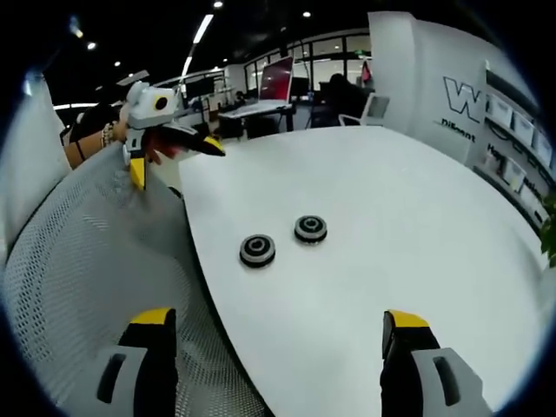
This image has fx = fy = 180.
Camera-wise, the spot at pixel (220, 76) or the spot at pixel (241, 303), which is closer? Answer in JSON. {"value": "spot at pixel (241, 303)"}
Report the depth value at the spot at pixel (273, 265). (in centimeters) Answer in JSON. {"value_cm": 21.9}
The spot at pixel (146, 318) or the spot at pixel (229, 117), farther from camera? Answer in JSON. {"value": "spot at pixel (229, 117)"}
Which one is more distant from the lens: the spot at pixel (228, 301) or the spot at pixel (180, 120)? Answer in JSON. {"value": "spot at pixel (180, 120)"}
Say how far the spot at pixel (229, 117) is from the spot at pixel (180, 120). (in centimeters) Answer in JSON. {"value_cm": 307.7}
